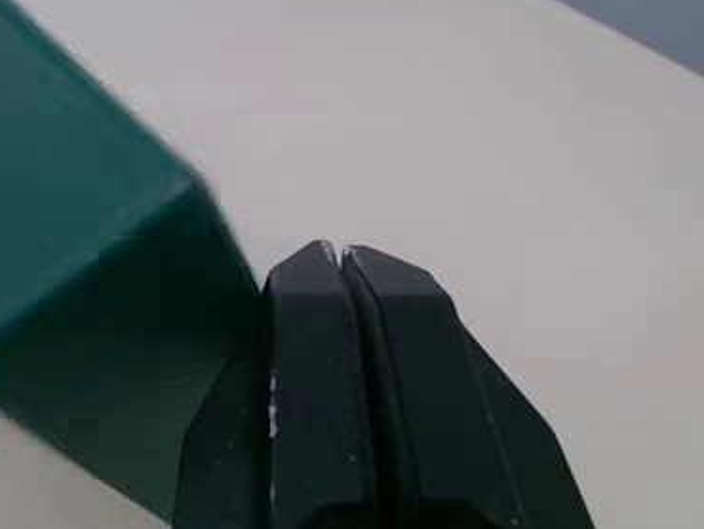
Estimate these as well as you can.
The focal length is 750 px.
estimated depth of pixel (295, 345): 2.7 in.
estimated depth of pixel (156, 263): 2.7 in.
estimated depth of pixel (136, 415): 3.3 in.
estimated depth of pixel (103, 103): 3.0 in.
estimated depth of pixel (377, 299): 3.0 in.
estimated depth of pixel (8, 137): 2.9 in.
